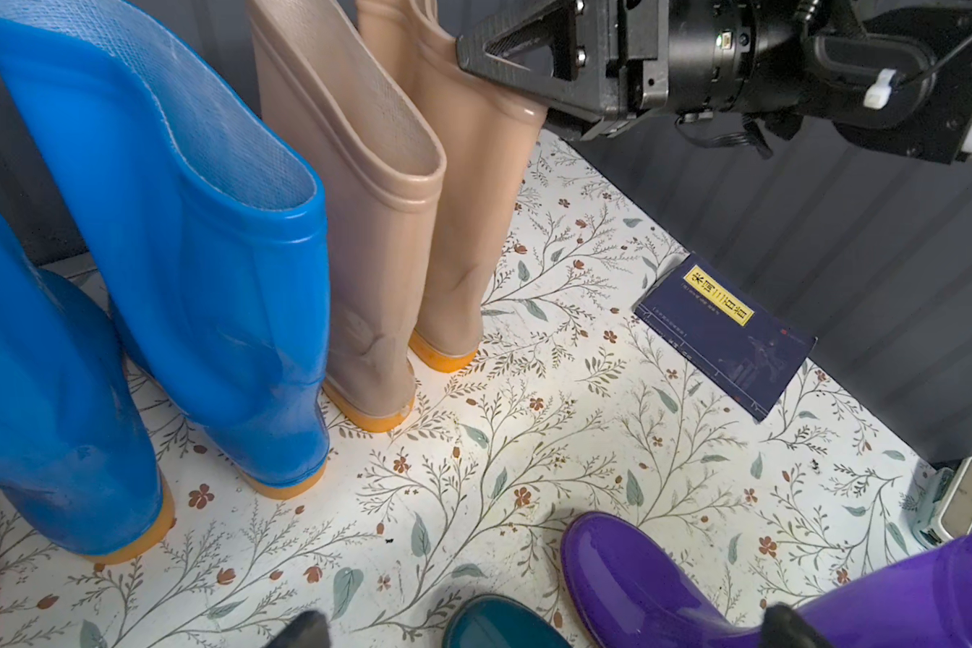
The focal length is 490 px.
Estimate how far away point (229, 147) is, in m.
0.182
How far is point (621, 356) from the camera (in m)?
0.537
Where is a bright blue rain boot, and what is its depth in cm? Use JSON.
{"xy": [197, 203], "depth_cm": 17.5}
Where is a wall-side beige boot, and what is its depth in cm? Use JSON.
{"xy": [341, 113], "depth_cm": 21.0}
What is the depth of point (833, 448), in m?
0.545
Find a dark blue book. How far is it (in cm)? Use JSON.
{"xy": [732, 339], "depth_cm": 57.8}
